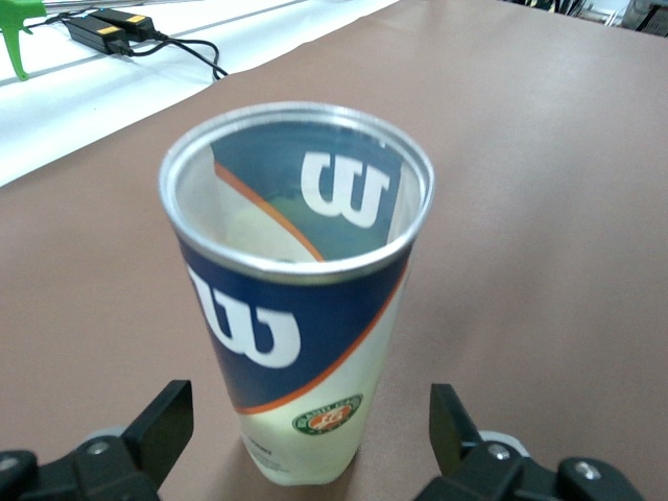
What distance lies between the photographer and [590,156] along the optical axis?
1.689 feet

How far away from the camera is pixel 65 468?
102 mm

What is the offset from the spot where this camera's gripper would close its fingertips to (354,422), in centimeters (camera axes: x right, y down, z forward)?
(1.8, 1.0, 1.0)

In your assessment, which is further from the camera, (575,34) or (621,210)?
(575,34)

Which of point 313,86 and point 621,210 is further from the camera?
point 313,86

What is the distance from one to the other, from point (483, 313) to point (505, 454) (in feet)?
0.808

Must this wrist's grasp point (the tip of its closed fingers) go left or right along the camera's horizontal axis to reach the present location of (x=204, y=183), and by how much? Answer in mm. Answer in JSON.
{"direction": "left", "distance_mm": 32}

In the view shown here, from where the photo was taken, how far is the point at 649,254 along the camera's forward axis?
39.6cm

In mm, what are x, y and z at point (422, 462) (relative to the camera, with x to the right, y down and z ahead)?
(54, 132, 255)

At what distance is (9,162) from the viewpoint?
44.7cm

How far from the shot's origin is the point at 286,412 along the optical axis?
5.71 inches

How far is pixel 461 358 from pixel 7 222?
42.6 centimetres

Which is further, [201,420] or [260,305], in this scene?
[201,420]

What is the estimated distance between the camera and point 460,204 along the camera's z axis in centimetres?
43.4

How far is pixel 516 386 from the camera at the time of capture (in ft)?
0.962

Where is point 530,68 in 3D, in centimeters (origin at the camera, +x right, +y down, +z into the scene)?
(33.8, -32.7, 70.2)

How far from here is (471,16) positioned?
0.883m

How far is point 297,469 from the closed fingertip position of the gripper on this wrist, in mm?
55

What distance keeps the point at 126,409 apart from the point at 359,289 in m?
0.241

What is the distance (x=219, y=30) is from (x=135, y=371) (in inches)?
26.97

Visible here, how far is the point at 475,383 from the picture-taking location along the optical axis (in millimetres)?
294

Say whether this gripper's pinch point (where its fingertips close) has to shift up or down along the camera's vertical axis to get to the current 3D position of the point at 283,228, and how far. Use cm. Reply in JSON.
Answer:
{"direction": "up", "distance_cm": 7.4}

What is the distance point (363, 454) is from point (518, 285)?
0.204 m

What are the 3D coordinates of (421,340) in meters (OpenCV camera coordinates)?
(0.066, 0.067, 0.316)

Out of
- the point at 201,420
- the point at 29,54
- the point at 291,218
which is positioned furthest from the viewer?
the point at 29,54

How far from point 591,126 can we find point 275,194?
582 millimetres

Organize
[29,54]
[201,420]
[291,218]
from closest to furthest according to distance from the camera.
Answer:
[291,218]
[201,420]
[29,54]
